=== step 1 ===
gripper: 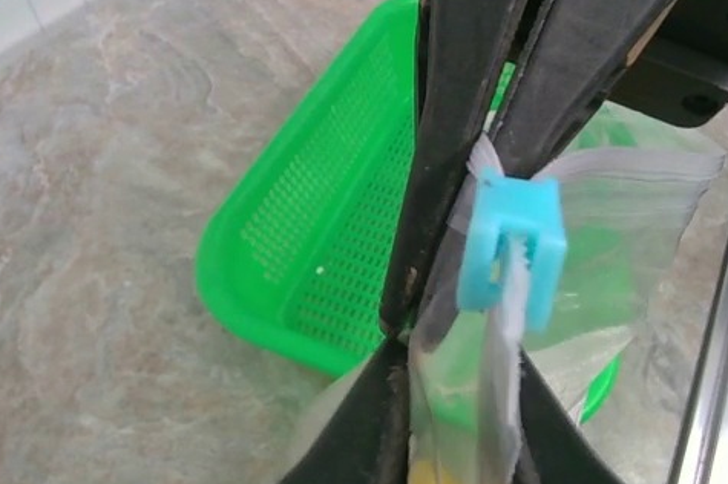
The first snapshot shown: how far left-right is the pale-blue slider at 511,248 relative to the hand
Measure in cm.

Right 0.7 cm.

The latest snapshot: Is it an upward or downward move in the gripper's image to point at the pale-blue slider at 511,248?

Up.

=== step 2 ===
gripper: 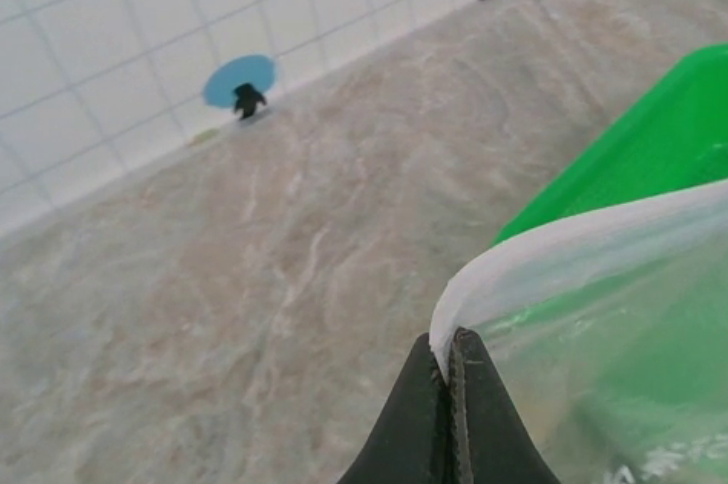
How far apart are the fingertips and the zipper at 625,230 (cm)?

4.8 cm.

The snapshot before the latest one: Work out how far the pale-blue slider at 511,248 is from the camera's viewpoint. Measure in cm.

7.3 cm.

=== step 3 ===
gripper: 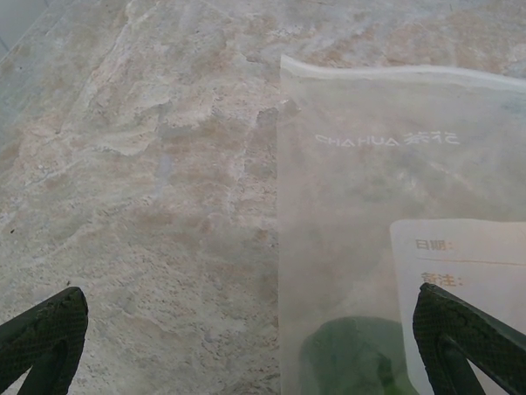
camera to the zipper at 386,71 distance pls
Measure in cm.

27.1 cm.

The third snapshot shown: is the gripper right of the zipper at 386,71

No.

